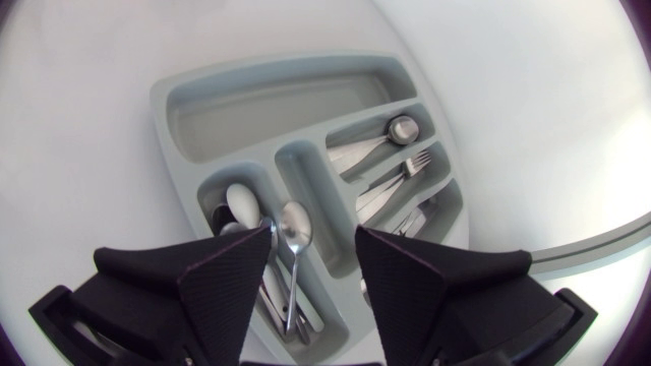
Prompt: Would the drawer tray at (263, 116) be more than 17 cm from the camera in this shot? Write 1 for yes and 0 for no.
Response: 1

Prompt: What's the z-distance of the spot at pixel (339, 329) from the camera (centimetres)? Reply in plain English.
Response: The camera is separated from the spot at pixel (339, 329) by 17.4 cm.

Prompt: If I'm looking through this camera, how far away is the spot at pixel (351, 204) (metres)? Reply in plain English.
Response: In this image, the depth of the spot at pixel (351, 204) is roughly 0.202 m.

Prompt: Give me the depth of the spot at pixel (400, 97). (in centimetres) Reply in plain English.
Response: The spot at pixel (400, 97) lies at roughly 34.4 cm from the camera.

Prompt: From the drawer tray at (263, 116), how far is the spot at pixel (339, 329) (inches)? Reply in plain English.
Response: The drawer tray at (263, 116) and the spot at pixel (339, 329) are 8.7 in apart.

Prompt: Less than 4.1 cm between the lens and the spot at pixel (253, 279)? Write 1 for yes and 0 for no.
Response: 0

